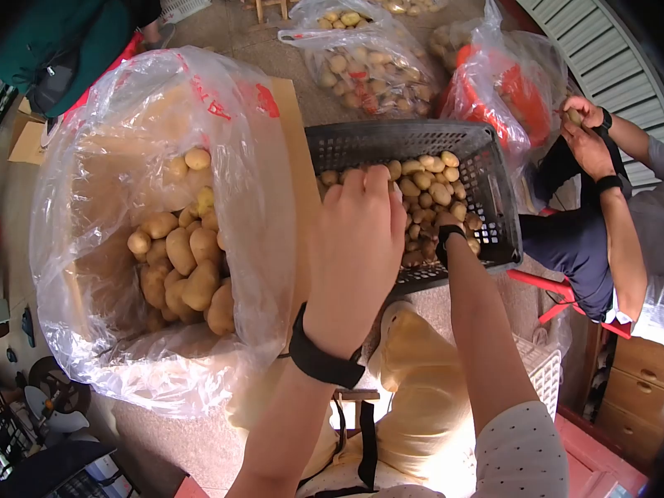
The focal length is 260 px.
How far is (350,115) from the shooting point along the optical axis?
73.8cm

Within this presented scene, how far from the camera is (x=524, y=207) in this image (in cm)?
76.3

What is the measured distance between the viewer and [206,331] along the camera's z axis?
0.309 metres

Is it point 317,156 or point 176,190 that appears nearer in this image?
point 176,190

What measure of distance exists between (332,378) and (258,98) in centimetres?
31.8

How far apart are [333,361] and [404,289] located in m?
0.339

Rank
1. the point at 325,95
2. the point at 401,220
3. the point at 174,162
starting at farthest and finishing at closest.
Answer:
the point at 325,95, the point at 174,162, the point at 401,220

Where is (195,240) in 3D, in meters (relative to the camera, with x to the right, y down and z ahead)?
(-0.207, -0.015, 0.351)

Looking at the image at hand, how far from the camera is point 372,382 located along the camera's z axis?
72.3cm

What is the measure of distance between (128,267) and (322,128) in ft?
1.503

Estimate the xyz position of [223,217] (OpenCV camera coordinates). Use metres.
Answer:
(-0.118, -0.036, 0.260)

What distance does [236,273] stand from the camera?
26.4 cm

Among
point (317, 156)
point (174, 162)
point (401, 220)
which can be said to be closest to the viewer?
point (401, 220)

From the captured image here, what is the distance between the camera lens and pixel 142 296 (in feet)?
1.239

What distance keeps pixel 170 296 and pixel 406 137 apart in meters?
0.559

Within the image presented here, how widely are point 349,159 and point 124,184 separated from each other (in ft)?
1.689

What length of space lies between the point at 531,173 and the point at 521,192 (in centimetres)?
9.4

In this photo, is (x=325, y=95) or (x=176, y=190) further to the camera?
(x=325, y=95)

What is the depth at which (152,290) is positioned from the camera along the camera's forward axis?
360 millimetres

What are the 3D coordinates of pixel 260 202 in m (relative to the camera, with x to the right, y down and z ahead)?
(-0.077, -0.050, 0.265)

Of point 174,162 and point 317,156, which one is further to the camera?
point 317,156

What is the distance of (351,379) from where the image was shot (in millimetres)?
166

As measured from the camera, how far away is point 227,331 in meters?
0.304
